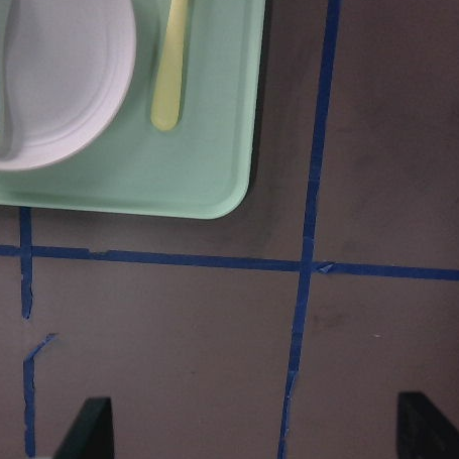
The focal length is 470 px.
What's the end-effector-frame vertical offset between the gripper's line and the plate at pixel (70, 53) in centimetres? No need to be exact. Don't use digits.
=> eighteen centimetres up
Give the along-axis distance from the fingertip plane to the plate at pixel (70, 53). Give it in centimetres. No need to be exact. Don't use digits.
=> twenty-two centimetres
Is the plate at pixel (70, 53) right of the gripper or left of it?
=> left
